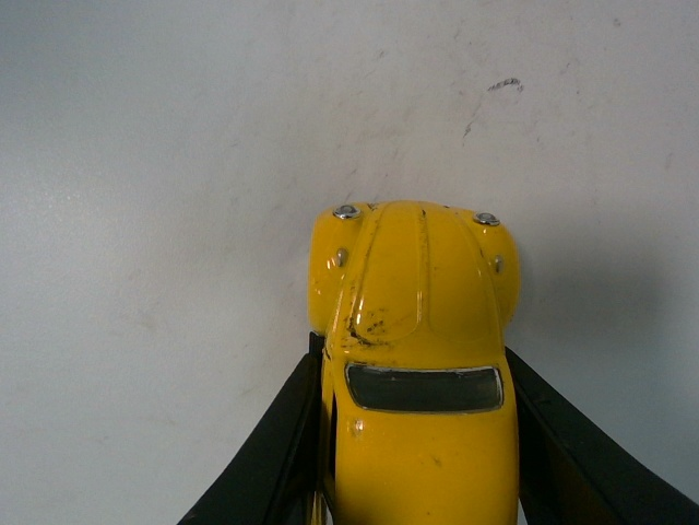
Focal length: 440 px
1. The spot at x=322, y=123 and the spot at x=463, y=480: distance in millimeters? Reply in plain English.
Best guess: 83 millimetres.
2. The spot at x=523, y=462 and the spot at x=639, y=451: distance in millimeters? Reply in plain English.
Best guess: 61 millimetres.
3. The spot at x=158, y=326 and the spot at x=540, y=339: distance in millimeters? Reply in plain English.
Best guess: 97 millimetres.
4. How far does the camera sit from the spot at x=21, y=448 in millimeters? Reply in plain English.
About 104 millimetres from the camera.
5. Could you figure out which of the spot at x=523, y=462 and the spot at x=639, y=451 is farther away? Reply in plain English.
The more distant is the spot at x=639, y=451.
